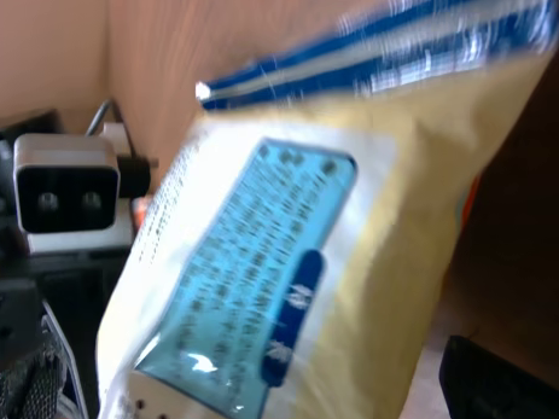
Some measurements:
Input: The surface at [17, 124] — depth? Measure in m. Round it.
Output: Maybe 0.21 m.
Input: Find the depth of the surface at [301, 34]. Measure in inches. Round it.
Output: 7 in, roughly.
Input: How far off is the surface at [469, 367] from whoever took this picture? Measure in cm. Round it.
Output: Estimated at 9 cm.
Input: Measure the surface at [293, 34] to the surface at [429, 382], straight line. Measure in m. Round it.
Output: 0.15 m or so.
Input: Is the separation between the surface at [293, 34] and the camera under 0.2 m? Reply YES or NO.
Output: YES
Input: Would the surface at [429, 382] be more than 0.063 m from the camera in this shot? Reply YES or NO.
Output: YES
